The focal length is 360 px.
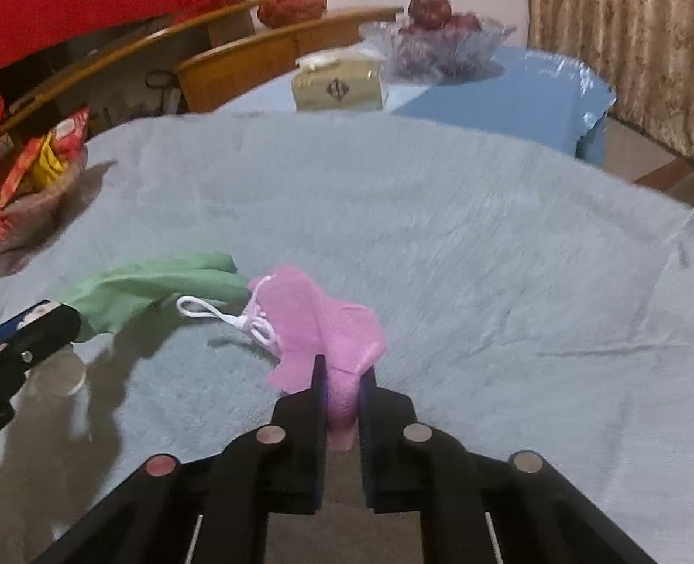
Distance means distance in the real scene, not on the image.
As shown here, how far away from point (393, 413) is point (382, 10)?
4.486 ft

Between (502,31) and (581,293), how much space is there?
0.502 meters

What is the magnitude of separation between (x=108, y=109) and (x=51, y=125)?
328 mm

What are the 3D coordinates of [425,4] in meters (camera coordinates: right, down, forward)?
(0.125, -0.435, 0.432)

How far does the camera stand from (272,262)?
24.8 cm

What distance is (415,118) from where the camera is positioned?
0.393 m

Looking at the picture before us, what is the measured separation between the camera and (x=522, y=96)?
42.3cm

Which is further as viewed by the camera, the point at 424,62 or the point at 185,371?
the point at 424,62

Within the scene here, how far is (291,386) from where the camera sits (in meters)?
0.149

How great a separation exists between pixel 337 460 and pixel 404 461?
0.293ft

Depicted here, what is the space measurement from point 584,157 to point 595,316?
0.761m

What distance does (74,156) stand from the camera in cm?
38.4

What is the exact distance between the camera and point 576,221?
22.3 cm

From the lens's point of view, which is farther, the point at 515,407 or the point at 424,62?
the point at 424,62

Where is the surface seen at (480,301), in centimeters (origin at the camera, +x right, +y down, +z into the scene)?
(7.6, 1.2, 19.5)

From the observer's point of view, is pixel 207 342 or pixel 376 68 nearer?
pixel 207 342

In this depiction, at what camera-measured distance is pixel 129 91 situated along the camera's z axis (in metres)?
1.113

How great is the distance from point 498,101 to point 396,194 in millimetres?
275

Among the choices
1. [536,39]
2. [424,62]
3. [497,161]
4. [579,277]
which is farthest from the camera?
[536,39]

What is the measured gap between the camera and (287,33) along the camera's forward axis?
95.3 cm

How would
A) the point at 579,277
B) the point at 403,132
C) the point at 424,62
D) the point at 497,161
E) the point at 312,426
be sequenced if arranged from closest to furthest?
the point at 312,426 → the point at 579,277 → the point at 497,161 → the point at 403,132 → the point at 424,62

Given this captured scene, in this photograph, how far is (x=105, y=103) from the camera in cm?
109.5

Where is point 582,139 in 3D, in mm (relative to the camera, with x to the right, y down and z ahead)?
(553, -328, 661)
